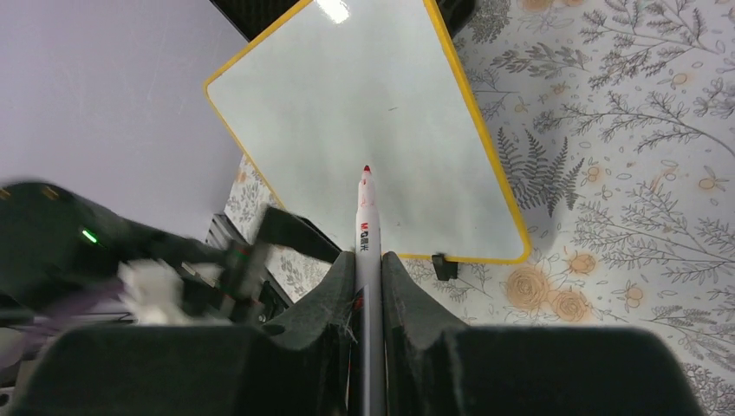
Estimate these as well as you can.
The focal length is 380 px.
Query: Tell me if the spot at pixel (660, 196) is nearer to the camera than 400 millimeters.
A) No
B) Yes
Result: B
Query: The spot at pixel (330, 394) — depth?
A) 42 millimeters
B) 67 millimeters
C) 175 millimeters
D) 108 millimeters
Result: B
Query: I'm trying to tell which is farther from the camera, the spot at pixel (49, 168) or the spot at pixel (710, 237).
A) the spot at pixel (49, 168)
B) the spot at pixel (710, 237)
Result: A
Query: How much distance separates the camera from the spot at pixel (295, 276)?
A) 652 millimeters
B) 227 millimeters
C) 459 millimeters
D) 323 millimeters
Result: A
